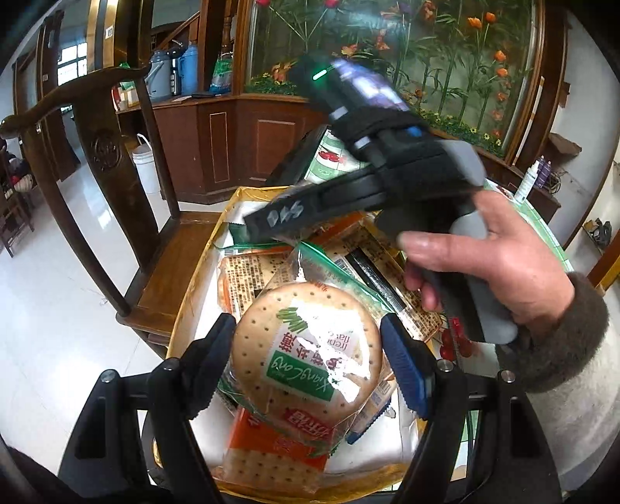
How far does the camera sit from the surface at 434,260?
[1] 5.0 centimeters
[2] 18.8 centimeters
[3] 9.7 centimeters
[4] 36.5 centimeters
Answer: [3]
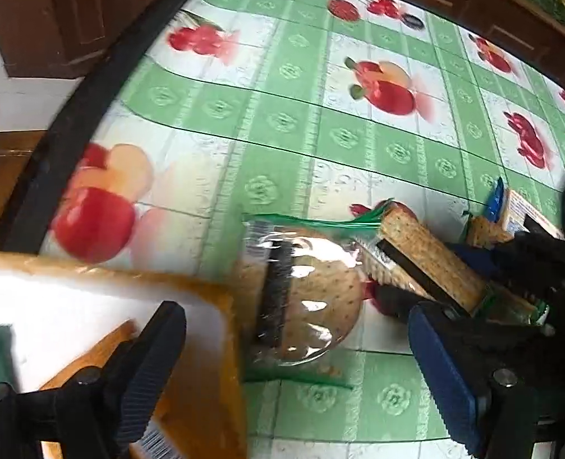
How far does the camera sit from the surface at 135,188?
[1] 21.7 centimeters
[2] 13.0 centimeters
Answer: [1]
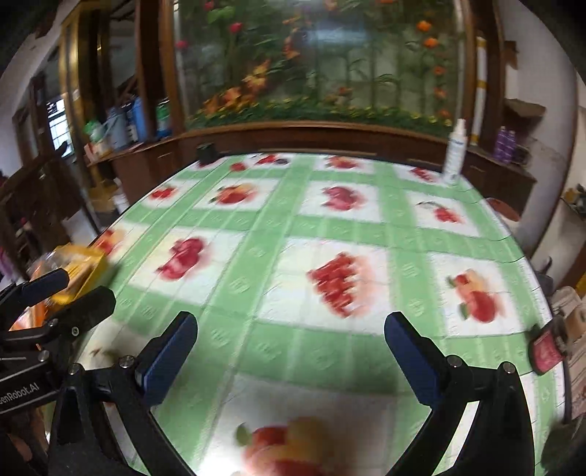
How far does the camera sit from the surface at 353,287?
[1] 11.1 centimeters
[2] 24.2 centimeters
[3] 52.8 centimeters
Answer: [2]
